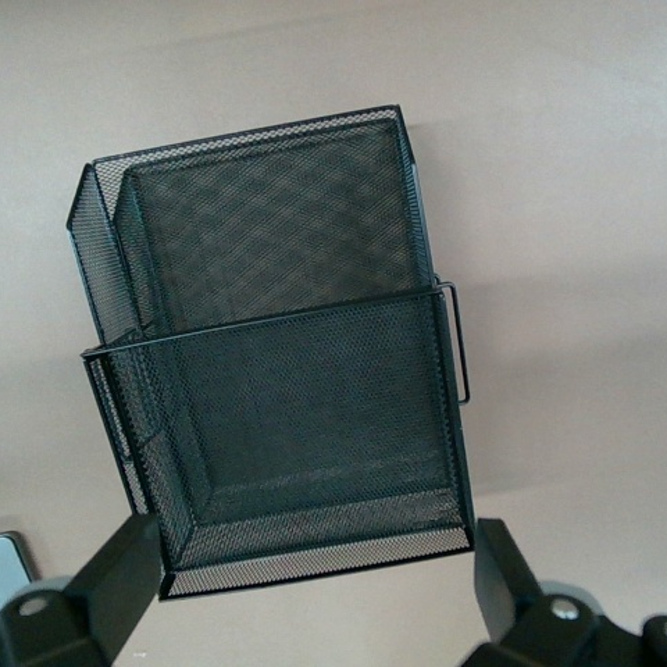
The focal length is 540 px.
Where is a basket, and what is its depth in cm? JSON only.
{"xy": [273, 367], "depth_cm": 52.0}
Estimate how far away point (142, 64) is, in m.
0.46
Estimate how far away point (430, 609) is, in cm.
58.6
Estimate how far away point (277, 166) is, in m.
0.48
